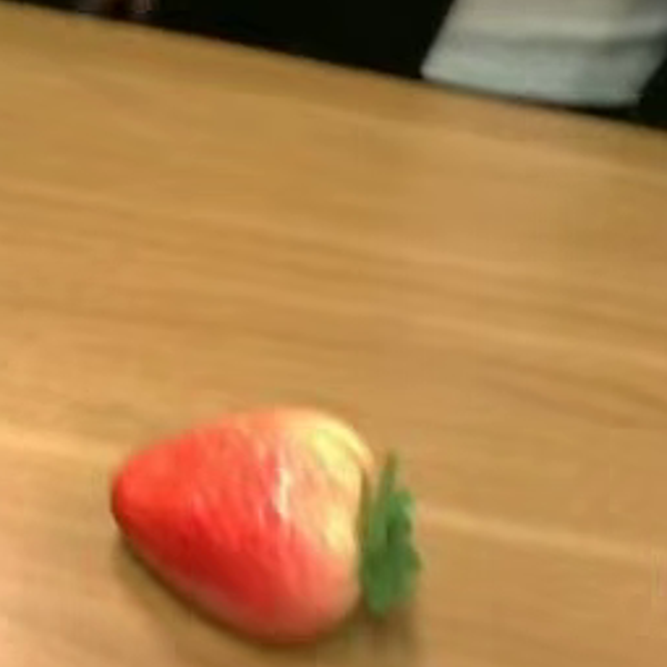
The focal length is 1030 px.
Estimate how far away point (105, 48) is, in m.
0.585
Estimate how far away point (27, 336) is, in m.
0.360
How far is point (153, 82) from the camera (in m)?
0.557
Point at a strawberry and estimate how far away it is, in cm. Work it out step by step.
Location: (262, 513)
Edge pixels: (152, 569), (396, 481)
Size in the image = sqrt((396 - 152)**2 + (569 - 481)**2) = 259 px
Physical size ~ 6.8 cm
Distance = focal length * physical size / size in the image = 1030 * 6.8 / 259 = 27.0 cm
